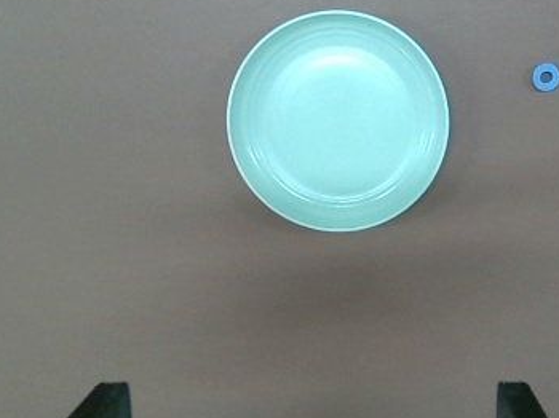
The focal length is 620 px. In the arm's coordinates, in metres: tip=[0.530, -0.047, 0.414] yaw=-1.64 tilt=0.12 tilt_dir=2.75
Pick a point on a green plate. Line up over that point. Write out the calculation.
Green plate: pixel (337, 123)
Where the gripper would land: (361, 136)
Error right in the picture ≈ -0.022 m
Error up in the picture ≈ 0.012 m
Picture right, in the arm's axes = (cos(yaw), sin(yaw)) = (cos(-1.64), sin(-1.64)) = (-0.069, -0.998)
Picture up, in the arm's axes = (-sin(yaw), cos(yaw)) = (0.998, -0.069)
Move = error right * picture right + error up * picture up = -0.022 * (-0.069, -0.998) + 0.012 * (0.998, -0.069) = (0.013, 0.021) m
New position = tip + move = (0.530, -0.047) + (0.013, 0.021) = (0.543, -0.026) m
Length of the move = sqrt(0.013^2 + 0.021^2) = 0.025 m
Lined up before the move (within 0.02 m)? 0.025 >= 0.02, so no
